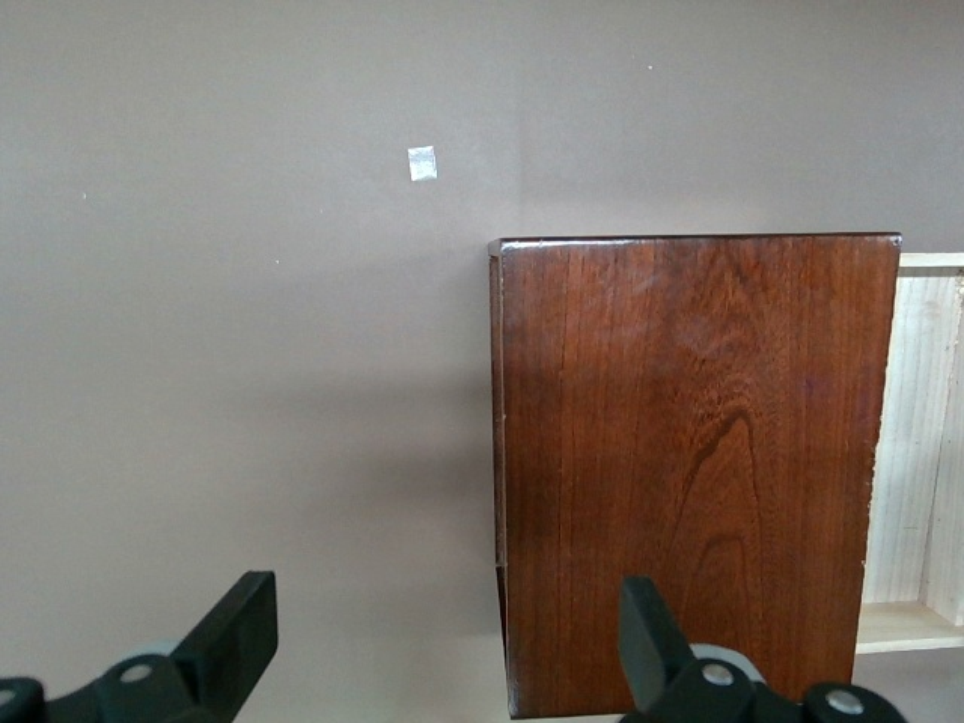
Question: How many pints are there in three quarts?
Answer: There are six pints in three quarts.

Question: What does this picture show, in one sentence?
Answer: A gripper's two black fingers are near a glossy reddish-brown wooden box on a plain grey-beige surface, with a pale wooden box or tray partly visible behind it and a small silver square nearby.

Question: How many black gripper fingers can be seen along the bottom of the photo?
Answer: Two black gripper fingers can be seen.

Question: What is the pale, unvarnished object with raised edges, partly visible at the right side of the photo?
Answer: A wooden box or tray

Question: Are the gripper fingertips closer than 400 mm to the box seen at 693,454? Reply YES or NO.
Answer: YES

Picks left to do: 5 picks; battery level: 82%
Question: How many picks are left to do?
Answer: 5 picks

